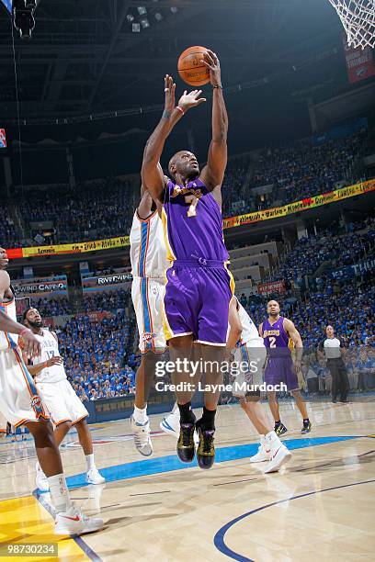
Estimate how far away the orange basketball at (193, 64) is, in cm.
439.8
